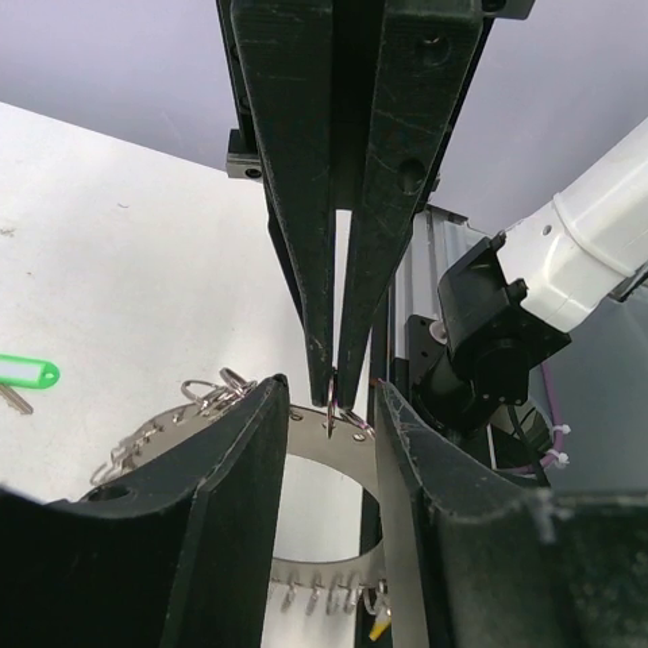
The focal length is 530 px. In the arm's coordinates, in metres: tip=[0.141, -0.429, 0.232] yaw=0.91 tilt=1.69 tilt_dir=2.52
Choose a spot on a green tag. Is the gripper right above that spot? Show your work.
Green tag: pixel (2, 370)
Going straight down, the gripper lands at: (215, 626)
Offset right in the image ≈ -0.167 m
Offset up in the image ≈ 0.132 m
Image right, in the arm's axes = (cos(yaw), sin(yaw)) = (cos(0.91), sin(0.91)) = (0.614, 0.790)
Image up, in the arm's axes = (-sin(yaw), cos(yaw)) = (-0.790, 0.614)
Move = offset right × image right + offset up × image up = -0.167 × (0.614, 0.790) + 0.132 × (-0.790, 0.614) = (-0.207, -0.051) m
Goal = tip + move = (0.141, -0.429) + (-0.207, -0.051) = (-0.066, -0.480) m
Length of the move = √((-0.207)² + (-0.051)²) = 0.213 m
Lined up (within 0.02 m)? 0.213 ≥ 0.02, so no
